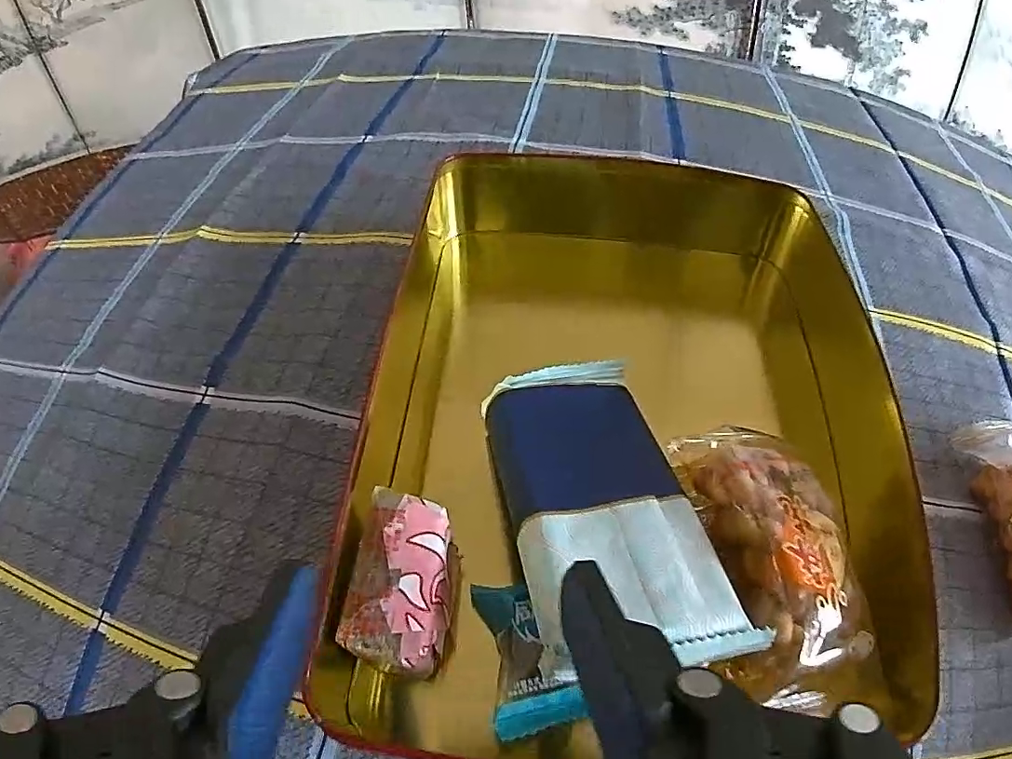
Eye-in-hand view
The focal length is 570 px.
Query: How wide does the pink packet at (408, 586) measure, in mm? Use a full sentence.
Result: The pink packet at (408, 586) has a width of 30 millimetres.
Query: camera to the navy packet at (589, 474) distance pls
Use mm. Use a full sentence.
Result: In camera coordinates, the navy packet at (589, 474) has a depth of 167 millimetres.
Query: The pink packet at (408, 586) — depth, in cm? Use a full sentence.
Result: The range from the camera to the pink packet at (408, 586) is 15.3 centimetres.
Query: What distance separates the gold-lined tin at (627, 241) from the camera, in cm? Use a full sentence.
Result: The gold-lined tin at (627, 241) lies at roughly 26.2 centimetres from the camera.
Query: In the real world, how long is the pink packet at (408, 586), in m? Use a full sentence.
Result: At its longest, the pink packet at (408, 586) measures roughly 0.051 metres.
